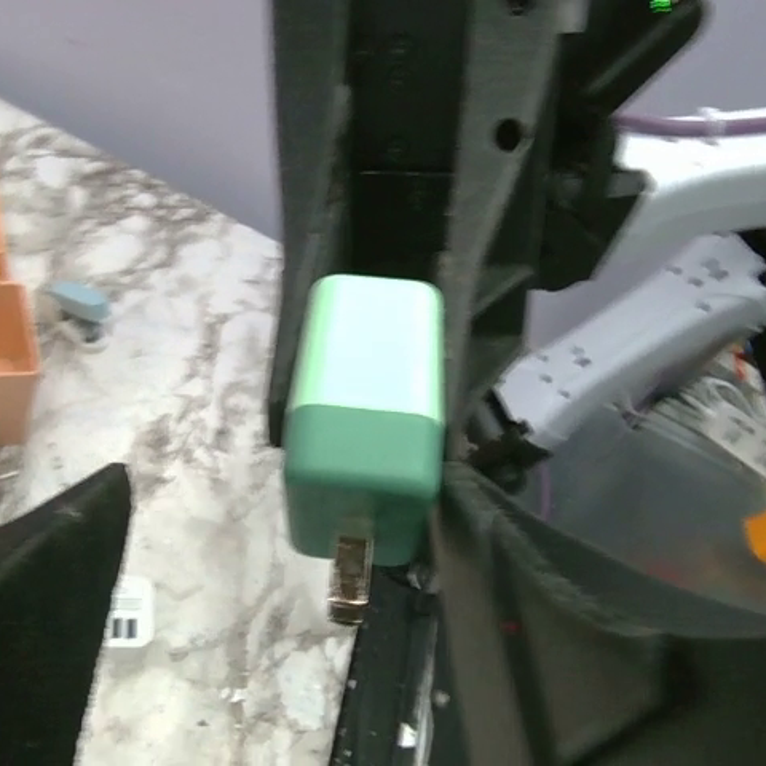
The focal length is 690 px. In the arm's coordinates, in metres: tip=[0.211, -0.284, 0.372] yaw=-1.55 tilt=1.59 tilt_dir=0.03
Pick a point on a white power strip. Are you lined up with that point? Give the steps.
White power strip: pixel (126, 631)
Where the gripper would land, going straight down: (280, 477)
Offset right in the picture: about 0.016 m, ignoring height (the point only appears left of the landing spot because of the viewpoint)
Offset up in the picture: about 0.093 m, ignoring height (the point only appears below the landing spot because of the viewpoint)
Picture right, in the arm's axes = (cos(yaw), sin(yaw)) = (cos(-1.55), sin(-1.55)) = (0.021, -1.000)
Picture up, in the arm's axes = (-sin(yaw), cos(yaw)) = (1.000, 0.021)
Move = offset right * picture right + offset up * picture up = 0.016 * (0.021, -1.000) + 0.093 * (1.000, 0.021) = (0.093, -0.014) m
Target = tip + move = (0.211, -0.284) + (0.093, -0.014) = (0.304, -0.298) m
Length of the move = sqrt(0.093^2 + (-0.014)^2) = 0.094 m
Lined up (within 0.02 m)? 0.094 >= 0.02, so no
